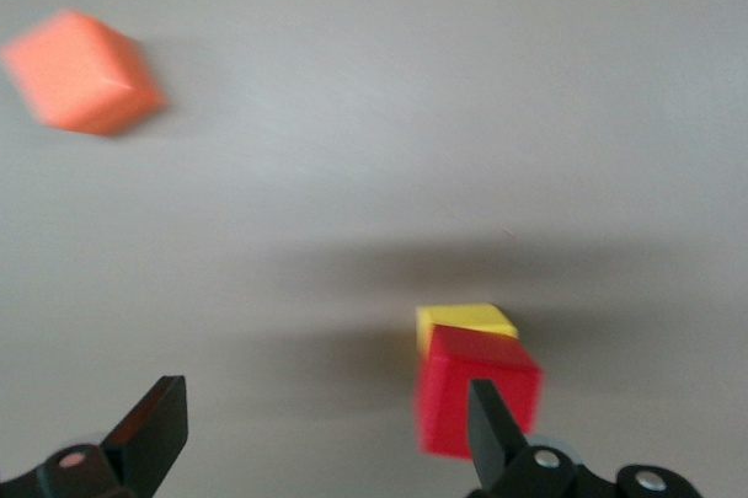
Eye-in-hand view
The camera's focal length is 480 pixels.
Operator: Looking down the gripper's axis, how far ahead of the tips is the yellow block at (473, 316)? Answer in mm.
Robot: 127 millimeters
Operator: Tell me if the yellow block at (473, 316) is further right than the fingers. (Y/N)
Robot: Y
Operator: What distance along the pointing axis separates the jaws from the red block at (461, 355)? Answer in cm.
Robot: 6.2 centimeters
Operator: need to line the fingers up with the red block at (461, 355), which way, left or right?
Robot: right
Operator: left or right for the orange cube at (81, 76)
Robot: left
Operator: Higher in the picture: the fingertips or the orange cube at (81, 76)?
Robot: the orange cube at (81, 76)
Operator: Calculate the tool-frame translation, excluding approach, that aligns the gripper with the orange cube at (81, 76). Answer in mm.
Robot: 144 millimeters left, then 126 millimeters up
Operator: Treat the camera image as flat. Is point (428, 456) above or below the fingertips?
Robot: below
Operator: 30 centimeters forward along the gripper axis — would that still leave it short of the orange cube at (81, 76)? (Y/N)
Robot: N
